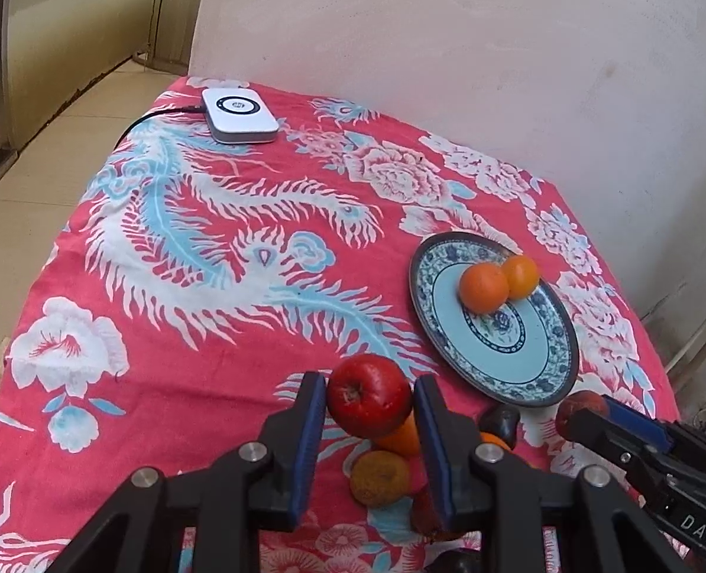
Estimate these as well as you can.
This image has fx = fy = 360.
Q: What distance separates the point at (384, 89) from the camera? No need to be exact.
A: 39 centimeters
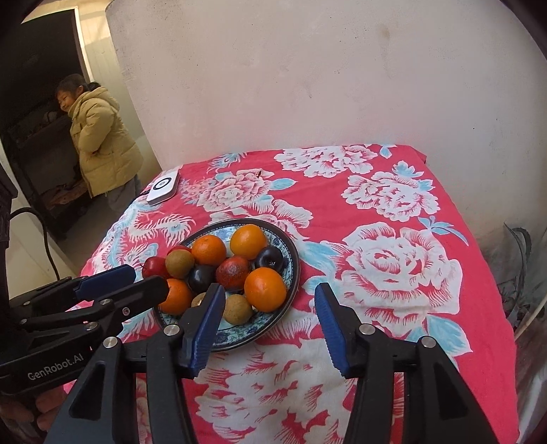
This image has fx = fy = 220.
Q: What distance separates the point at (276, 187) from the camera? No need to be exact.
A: 31 centimeters
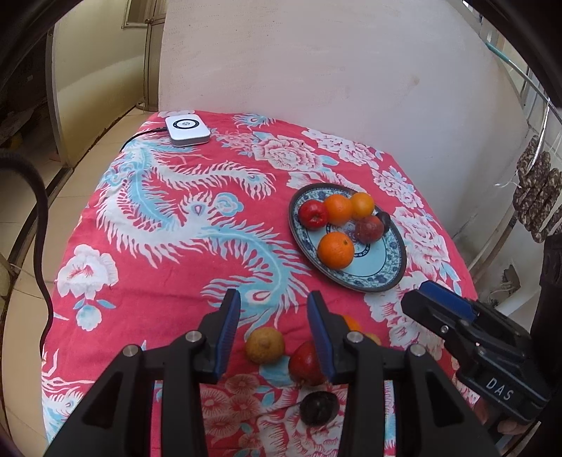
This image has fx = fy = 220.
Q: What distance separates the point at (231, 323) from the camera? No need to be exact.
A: 9 centimeters
